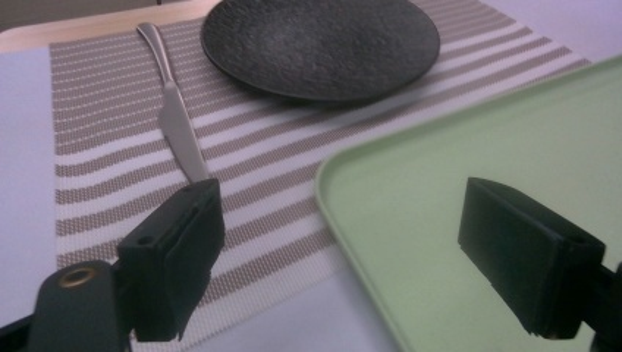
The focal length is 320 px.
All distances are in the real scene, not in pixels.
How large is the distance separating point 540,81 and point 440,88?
0.082m

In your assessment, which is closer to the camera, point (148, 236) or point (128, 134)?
point (148, 236)

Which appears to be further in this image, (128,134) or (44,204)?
(128,134)

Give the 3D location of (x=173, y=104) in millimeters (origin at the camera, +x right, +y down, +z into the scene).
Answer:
(-104, -54, 239)

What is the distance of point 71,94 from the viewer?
9.71 inches

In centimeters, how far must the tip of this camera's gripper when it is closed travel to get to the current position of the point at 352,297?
7.5

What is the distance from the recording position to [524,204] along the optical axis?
7.8 centimetres

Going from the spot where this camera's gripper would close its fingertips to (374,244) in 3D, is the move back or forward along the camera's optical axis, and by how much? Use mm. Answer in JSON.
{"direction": "forward", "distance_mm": 66}

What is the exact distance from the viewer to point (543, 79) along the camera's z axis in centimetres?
28.5

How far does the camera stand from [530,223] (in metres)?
0.072

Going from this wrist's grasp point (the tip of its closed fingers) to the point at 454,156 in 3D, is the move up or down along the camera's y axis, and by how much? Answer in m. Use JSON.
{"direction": "up", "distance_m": 0.021}

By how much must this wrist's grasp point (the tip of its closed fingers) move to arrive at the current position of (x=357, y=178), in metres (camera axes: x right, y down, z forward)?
(0.020, -0.006, 0.091)

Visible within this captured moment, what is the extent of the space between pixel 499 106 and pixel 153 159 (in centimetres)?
26.0

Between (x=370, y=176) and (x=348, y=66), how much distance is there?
0.367 ft

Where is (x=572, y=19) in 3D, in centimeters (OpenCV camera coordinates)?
(29.7, -17.8, 35.9)

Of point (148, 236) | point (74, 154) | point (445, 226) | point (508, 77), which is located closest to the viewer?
point (148, 236)

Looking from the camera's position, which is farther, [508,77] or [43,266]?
[508,77]

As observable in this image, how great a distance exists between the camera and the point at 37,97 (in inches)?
9.60

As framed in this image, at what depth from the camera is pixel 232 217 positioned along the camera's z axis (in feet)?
0.615

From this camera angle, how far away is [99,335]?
0.156 ft

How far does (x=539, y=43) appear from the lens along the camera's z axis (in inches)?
12.67

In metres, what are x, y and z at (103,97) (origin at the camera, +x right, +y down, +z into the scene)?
(-0.162, -0.062, 0.247)

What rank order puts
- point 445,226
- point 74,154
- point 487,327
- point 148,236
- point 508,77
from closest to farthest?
point 148,236 → point 487,327 → point 445,226 → point 74,154 → point 508,77

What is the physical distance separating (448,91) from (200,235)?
25.1 centimetres

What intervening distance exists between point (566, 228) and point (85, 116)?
28.1cm

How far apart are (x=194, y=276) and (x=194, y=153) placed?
15.1cm

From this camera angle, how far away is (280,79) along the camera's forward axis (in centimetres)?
24.4
